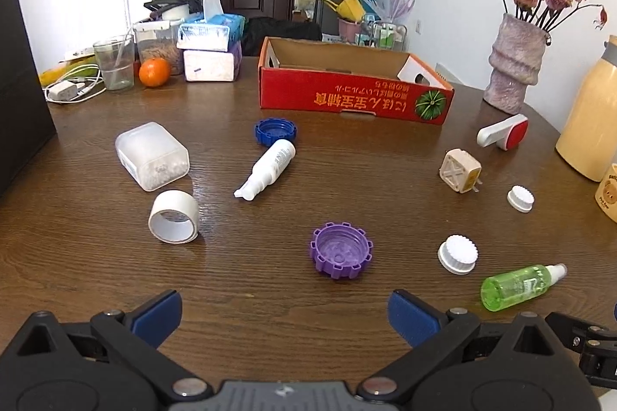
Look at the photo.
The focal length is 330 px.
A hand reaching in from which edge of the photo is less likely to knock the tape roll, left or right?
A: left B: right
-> B
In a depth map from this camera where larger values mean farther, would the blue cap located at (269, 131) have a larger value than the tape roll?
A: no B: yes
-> B
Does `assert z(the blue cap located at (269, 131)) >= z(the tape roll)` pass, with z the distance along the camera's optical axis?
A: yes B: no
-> A
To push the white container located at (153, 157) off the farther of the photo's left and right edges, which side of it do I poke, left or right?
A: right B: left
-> B
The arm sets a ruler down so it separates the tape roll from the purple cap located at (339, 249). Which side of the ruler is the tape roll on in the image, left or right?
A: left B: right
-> A
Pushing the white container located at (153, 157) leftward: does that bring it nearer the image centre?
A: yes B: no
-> B
